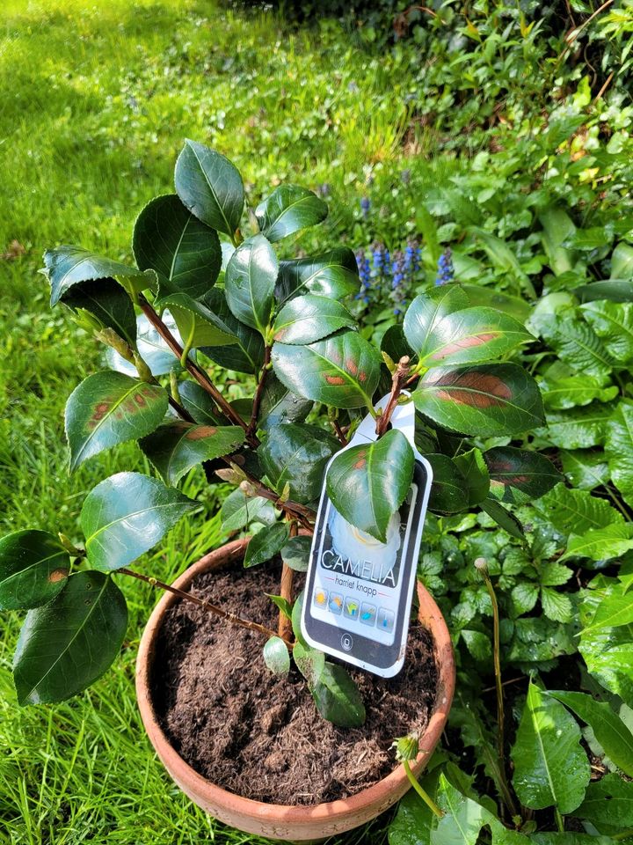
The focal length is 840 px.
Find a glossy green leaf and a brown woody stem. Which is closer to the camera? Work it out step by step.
Glossy green leaf: pixel (69, 640), depth ≈ 47.4 cm
Brown woody stem: pixel (203, 605), depth ≈ 61.6 cm
Compare the depths: 47.4 < 61.6
Closer: glossy green leaf
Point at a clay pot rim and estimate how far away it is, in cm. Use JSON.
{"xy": [287, 810], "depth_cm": 54.9}
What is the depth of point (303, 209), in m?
0.530
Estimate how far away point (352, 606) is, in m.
0.485
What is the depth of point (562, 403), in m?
0.848
